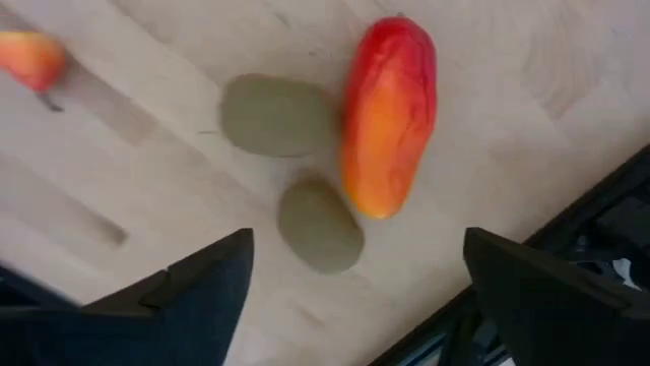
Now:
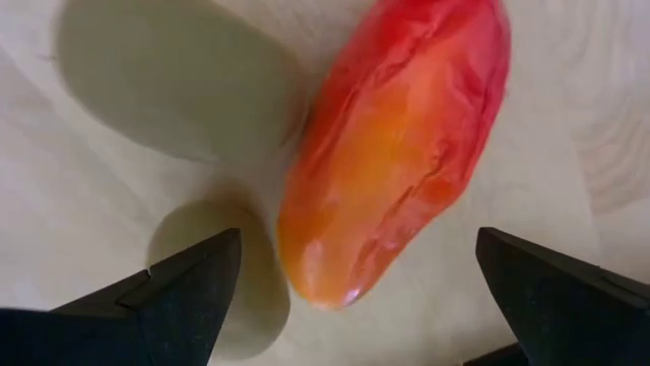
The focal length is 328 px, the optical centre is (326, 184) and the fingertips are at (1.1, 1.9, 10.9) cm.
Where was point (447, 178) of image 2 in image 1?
[420, 124]
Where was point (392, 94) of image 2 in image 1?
[377, 92]
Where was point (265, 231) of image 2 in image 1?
[335, 190]
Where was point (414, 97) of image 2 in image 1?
[388, 90]
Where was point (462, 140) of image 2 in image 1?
[420, 102]
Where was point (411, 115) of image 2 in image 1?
[389, 99]
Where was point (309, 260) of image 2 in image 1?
[362, 193]
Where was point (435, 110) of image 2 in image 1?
[400, 92]
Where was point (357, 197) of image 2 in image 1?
[376, 149]
